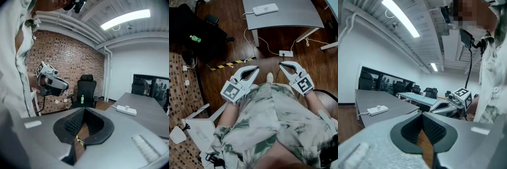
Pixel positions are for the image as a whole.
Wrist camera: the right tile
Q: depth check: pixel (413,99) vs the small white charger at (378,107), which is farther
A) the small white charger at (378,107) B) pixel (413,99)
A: B
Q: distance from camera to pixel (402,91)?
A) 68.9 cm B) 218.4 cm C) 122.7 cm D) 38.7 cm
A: B
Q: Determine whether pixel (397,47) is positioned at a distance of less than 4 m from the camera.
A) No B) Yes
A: B
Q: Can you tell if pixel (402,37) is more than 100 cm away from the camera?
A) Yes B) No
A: A
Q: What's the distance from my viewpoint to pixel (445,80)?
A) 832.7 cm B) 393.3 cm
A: B
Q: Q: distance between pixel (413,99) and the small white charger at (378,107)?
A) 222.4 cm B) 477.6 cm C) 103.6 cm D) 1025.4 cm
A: C
